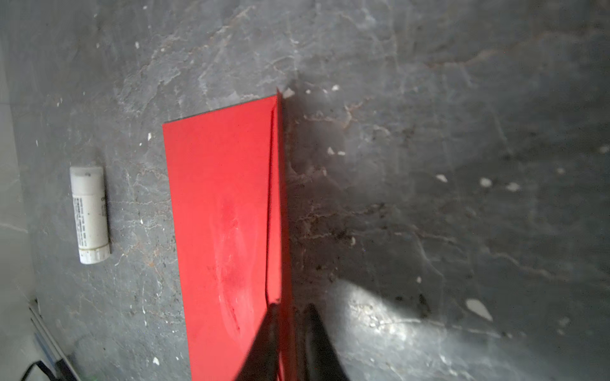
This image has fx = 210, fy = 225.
Measured from the camera, the white glue stick at pixel (90, 214) is 0.224 meters away.
Measured from the camera, the red envelope at pixel (224, 231) is 0.146 meters away.
Out of the surface at (164, 63) and the surface at (80, 211), closest to the camera is the surface at (164, 63).
From the viewpoint of this photo, the surface at (185, 88) is 0.153 meters away.
Measured point to point, the red envelope at pixel (224, 231) and the white glue stick at pixel (90, 214) are 0.183 meters apart.
